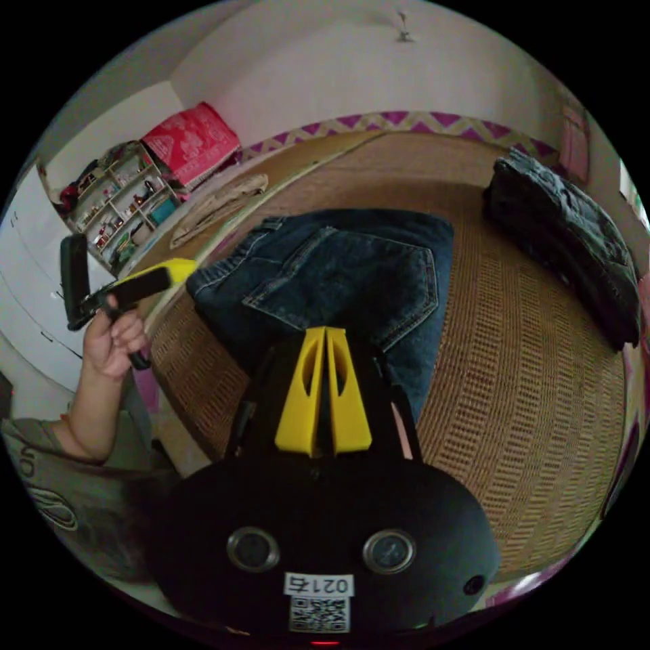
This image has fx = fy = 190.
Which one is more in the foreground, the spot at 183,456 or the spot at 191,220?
The spot at 183,456 is nearer the lens.
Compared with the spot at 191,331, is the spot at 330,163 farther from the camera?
Yes
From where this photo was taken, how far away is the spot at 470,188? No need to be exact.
Its depth is about 34 cm.
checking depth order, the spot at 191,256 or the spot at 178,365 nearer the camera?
The spot at 178,365, by the look of it.
